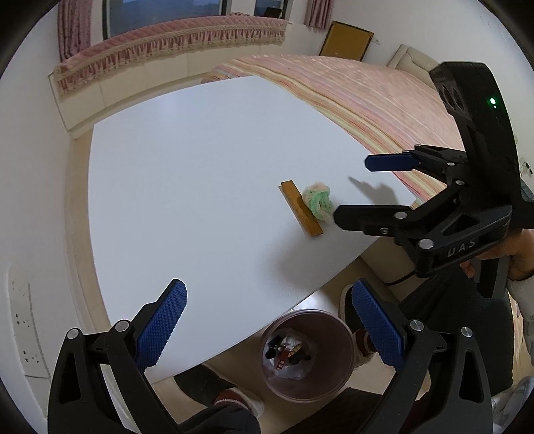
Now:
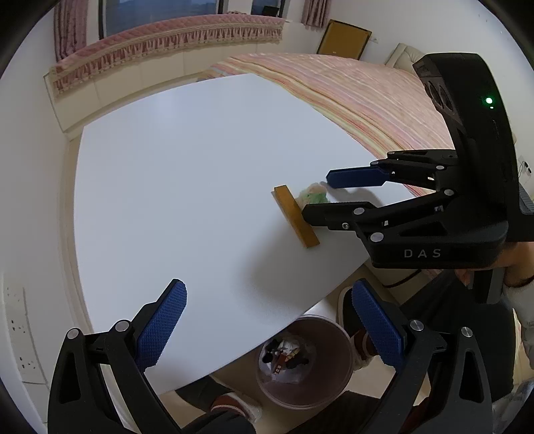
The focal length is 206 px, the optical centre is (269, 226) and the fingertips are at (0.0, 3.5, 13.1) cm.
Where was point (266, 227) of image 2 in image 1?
[273, 221]
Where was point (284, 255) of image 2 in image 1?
[290, 245]
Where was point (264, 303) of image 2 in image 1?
[268, 292]
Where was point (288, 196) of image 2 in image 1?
[295, 190]
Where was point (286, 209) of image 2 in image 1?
[292, 202]
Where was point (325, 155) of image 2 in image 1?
[328, 154]
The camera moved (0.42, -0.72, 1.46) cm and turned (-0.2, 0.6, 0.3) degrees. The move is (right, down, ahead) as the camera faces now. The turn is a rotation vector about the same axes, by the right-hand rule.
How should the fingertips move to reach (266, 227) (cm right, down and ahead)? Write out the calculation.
Same point in image 1: (273, 221)
Lens distortion: small
With the camera's turn undone = (273, 221) rotated by (0.2, -0.6, -0.3) degrees = (271, 220)
Disparity in y = 220 - 227 = -7 px, too small to triangulate
Depth ≈ 15.7 cm
Right of the camera = (x - centre x) · depth / focal length = (266 - 269) · 15.7 / 206 = -0.2 cm
Down from the camera = (y - centre y) · depth / focal length = (227 - 226) · 15.7 / 206 = 0.1 cm
From the fingertips = (right, down, depth) - fingertips = (-0.2, 0.1, 15.7) - (0.0, 3.5, 13.1) = (-0.2, -3.4, 2.6) cm
Between the fingers? no
